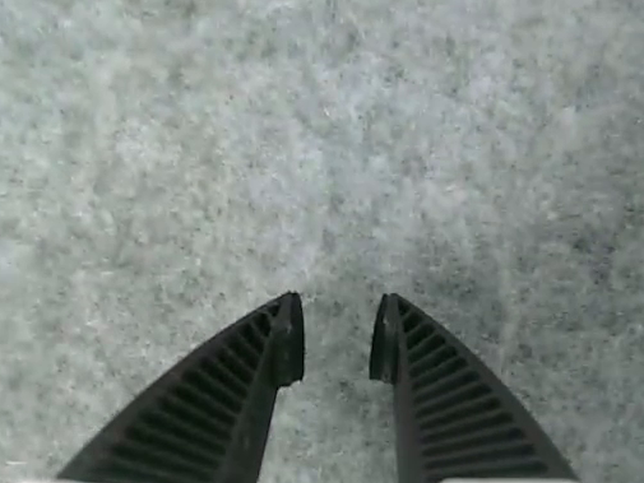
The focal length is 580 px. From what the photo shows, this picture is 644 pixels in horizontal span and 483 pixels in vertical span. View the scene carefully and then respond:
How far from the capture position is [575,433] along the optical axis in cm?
13.4

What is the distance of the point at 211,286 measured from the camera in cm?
14.0

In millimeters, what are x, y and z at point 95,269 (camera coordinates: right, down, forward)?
(-55, 7, 142)

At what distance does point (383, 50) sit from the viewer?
141 mm

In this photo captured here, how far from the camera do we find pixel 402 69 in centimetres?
14.0

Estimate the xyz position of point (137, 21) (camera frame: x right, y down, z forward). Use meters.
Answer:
(-0.047, -0.056, 0.145)

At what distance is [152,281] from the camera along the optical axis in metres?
0.141

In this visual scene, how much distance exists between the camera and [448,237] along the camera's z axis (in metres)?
0.138

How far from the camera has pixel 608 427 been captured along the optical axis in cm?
13.4

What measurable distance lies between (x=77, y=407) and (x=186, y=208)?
53 millimetres

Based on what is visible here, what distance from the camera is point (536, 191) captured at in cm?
13.7

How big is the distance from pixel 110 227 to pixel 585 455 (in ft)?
0.405

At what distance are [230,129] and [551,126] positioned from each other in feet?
0.256

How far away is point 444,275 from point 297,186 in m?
0.041

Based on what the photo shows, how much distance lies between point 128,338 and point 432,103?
92mm

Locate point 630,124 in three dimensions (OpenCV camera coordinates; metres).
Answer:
(0.074, -0.028, 0.137)

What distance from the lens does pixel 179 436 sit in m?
0.086
